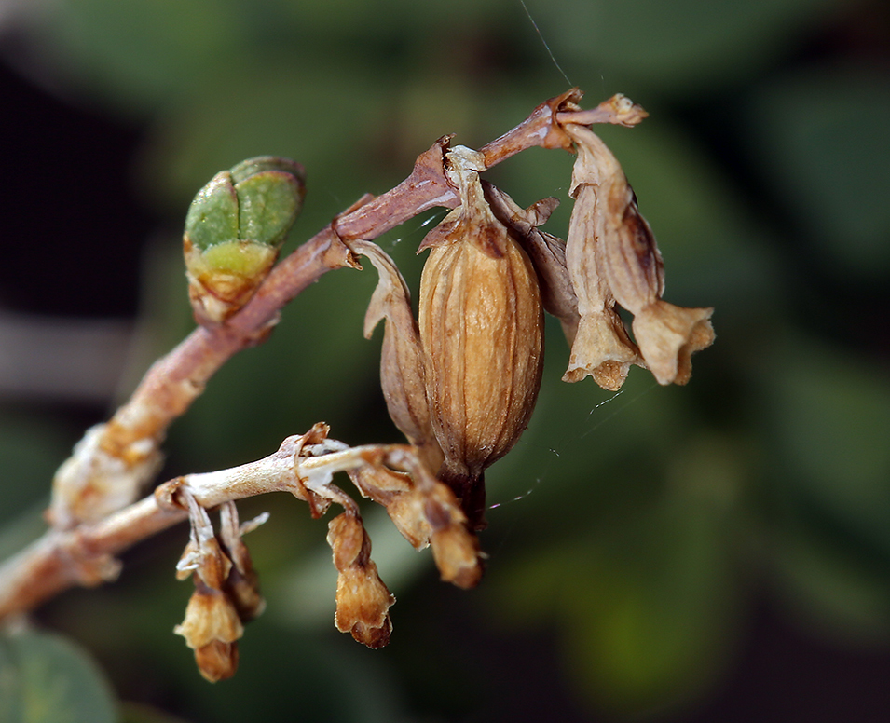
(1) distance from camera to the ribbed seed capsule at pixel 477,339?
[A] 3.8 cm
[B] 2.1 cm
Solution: A
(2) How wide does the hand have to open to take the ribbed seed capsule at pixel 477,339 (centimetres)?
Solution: 0.4 cm
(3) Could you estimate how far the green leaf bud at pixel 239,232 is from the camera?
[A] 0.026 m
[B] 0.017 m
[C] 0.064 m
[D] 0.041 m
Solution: D
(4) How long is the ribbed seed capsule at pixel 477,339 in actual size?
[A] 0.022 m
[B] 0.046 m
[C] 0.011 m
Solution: C
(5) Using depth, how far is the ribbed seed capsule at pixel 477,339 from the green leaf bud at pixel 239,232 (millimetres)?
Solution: 9 mm
